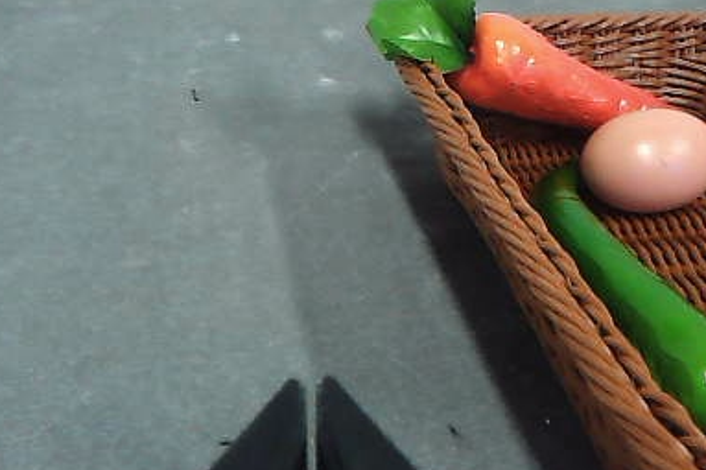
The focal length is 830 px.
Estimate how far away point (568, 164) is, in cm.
37.9
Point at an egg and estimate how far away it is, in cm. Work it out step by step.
Location: (649, 161)
Opposite edges: (651, 109), (651, 211)
Apparent span = 211 - 109 = 102 px
Real span ≈ 4.3 cm
Depth = focal length × real span / apparent span = 830 × 4.3 / 102 = 35.0 cm
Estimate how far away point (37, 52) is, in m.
0.526
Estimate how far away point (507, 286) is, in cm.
34.0
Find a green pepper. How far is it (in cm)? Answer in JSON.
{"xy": [697, 360], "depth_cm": 24.6}
